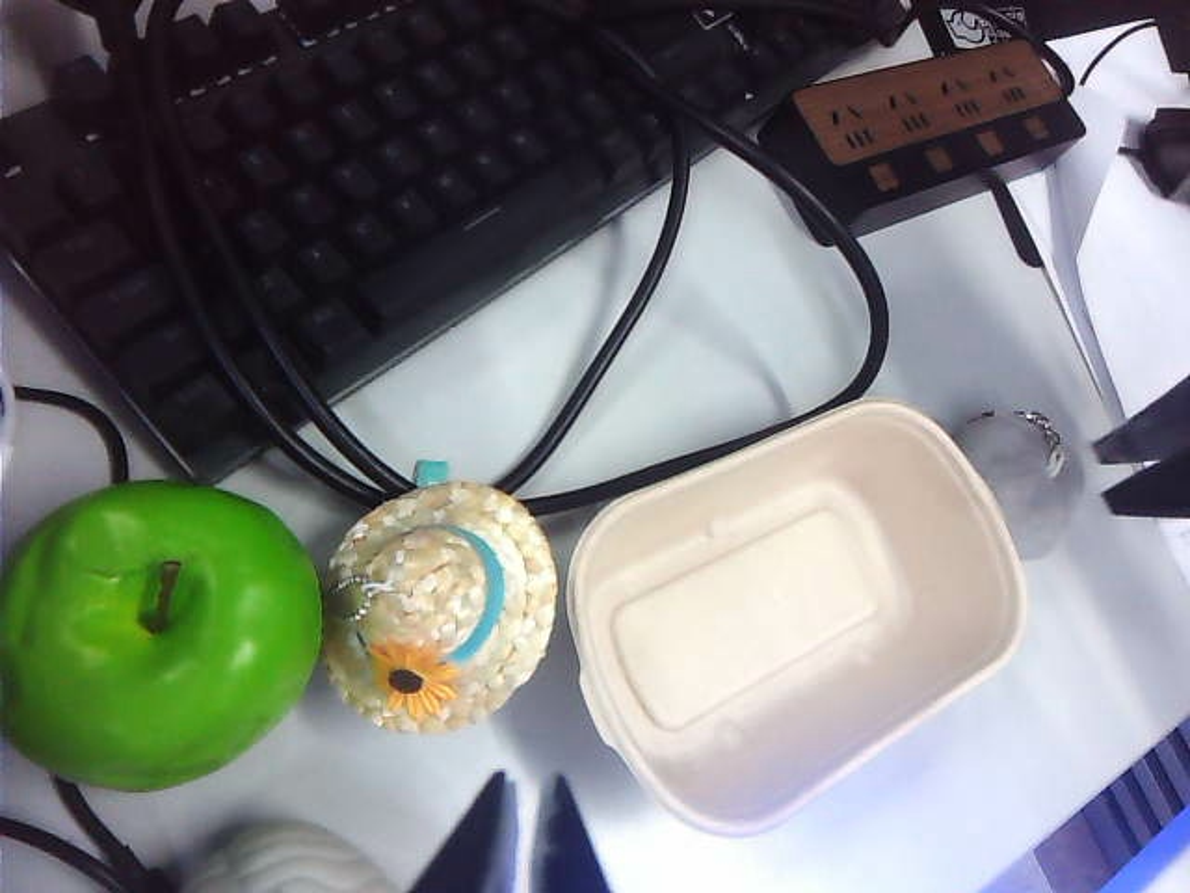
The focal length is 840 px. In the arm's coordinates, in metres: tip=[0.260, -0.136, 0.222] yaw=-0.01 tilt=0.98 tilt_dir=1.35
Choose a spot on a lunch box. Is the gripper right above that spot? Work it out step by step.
Lunch box: at (744, 624)
Where the gripper would land: (383, 820)
Gap right in the image: about 0.130 m
Gap up in the image: about 0.075 m
Image right, in the arm's axes = (cos(yaw), sin(yaw)) = (cos(-0.01), sin(-0.01)) = (1.000, -0.010)
Image up, in the arm's axes = (-sin(yaw), cos(yaw)) = (0.010, 1.000)
Move = gap right * image right + gap up * image up = 0.130 * (1.000, -0.010) + 0.075 * (0.010, 1.000) = (0.131, 0.074) m
Target = tip + move = (0.260, -0.136) + (0.131, 0.074) = (0.391, -0.062) m
Distance to move = sqrt(0.131^2 + 0.074^2) = 0.150 m
Lined up (within 0.02 m)? 0.150 >= 0.02, so no
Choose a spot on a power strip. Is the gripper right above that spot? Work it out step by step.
Power strip: at (921, 112)
Where the gripper would land: (383, 820)
Gap right in the image: about 0.223 m
Gap up in the image: about 0.341 m
Image right, in the arm's axes = (cos(yaw), sin(yaw)) = (cos(-0.01), sin(-0.01)) = (1.000, -0.010)
Image up, in the arm's axes = (-sin(yaw), cos(yaw)) = (0.010, 1.000)
Move = gap right * image right + gap up * image up = 0.223 * (1.000, -0.010) + 0.341 * (0.010, 1.000) = (0.226, 0.339) m
Target = tip + move = (0.260, -0.136) + (0.226, 0.339) = (0.486, 0.203) m
Distance to move = sqrt(0.226^2 + 0.339^2) = 0.407 m
Lined up (within 0.02 m)? 0.407 >= 0.02, so no
